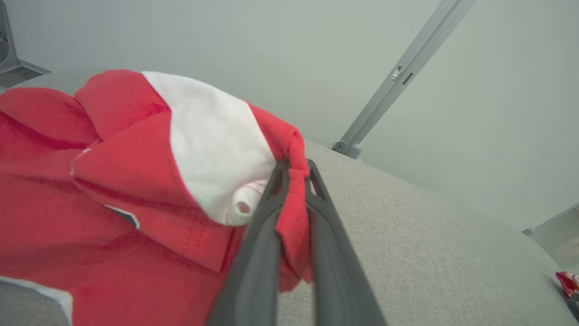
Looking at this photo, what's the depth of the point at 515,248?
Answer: In this image, the depth of the point at 515,248 is roughly 0.440m.
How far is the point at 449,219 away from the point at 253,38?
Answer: The real-world distance between the point at 449,219 and the point at 253,38 is approximately 0.568m.
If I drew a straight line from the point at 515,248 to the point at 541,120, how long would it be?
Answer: Taking depth into account, the point at 515,248 and the point at 541,120 are 0.428m apart.
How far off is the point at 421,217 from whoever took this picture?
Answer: The point at 421,217 appears at a camera distance of 0.359m.
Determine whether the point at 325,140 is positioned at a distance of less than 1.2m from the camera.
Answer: Yep
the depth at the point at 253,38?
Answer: The point at 253,38 sits 0.547m from the camera.
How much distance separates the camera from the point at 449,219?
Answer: The camera depth at the point at 449,219 is 0.397m.
